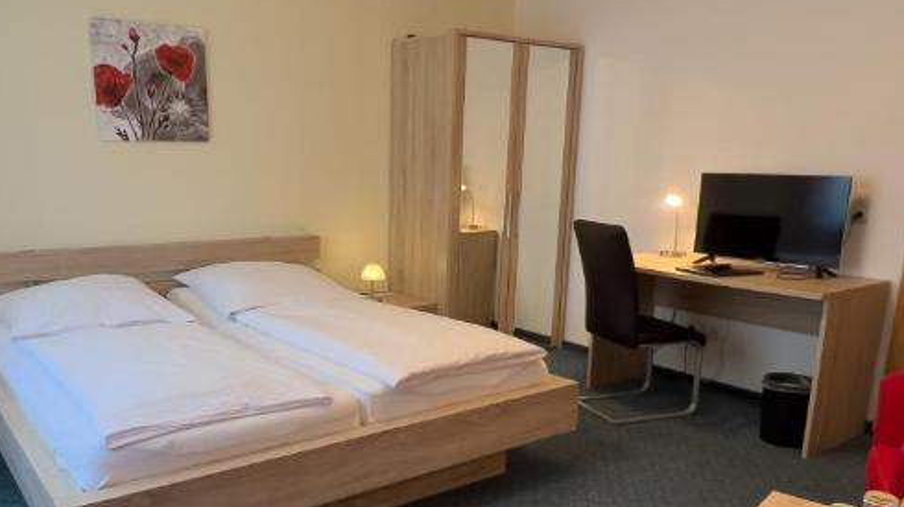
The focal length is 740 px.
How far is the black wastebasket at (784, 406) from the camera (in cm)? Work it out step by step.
Edges: (789, 372), (777, 447)
True size ≈ 34.2 cm
Apparent size = √((789 - 777)² + (447 - 372)²) = 76 px
Depth = focal length · true size / apparent size = 740 · 34.2 / 76 = 333.0 cm
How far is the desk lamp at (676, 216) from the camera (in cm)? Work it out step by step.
Edges: (673, 191), (673, 256)
True size ≈ 36.7 cm
Apparent size = 256 - 191 = 65 px
Depth = focal length · true size / apparent size = 740 · 36.7 / 65 = 417.8 cm
